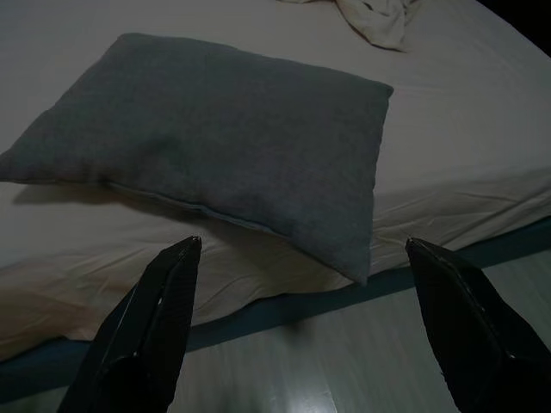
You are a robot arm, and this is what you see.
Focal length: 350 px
farther one between the spot at (133, 120) and the spot at (251, 282): The spot at (251, 282).
camera-to-spot at (129, 77) distance: 0.399 m.
the spot at (260, 138) depth estimate: 0.363 m.
